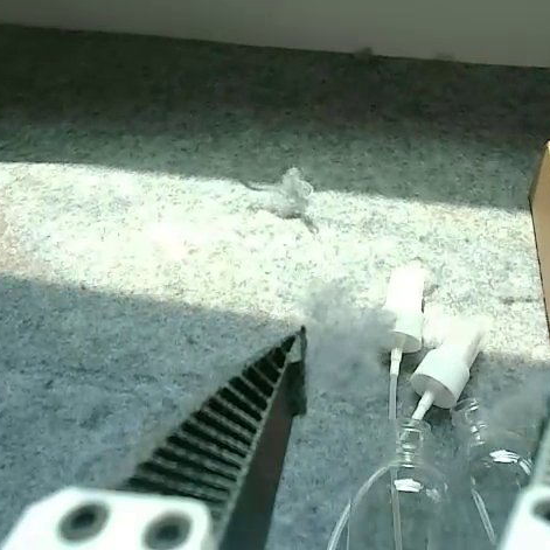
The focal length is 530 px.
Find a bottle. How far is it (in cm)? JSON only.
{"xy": [397, 508], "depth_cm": 22.1}
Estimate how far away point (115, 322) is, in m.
0.272
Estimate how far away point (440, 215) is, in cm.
31.7
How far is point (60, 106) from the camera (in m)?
0.374
